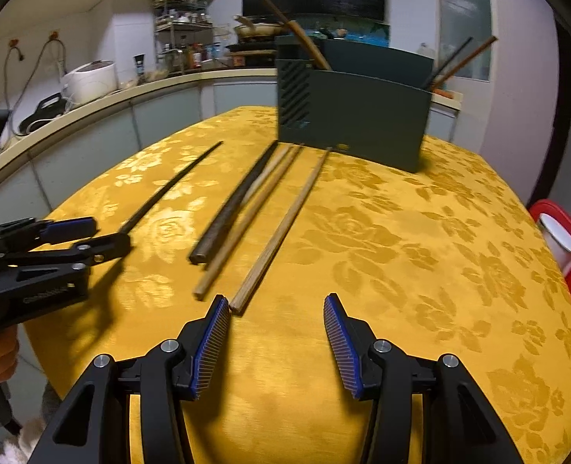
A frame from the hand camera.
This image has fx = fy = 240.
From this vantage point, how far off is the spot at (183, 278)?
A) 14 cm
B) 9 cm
A)

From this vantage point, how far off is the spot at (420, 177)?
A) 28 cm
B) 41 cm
A)

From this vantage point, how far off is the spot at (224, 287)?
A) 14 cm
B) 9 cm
A)

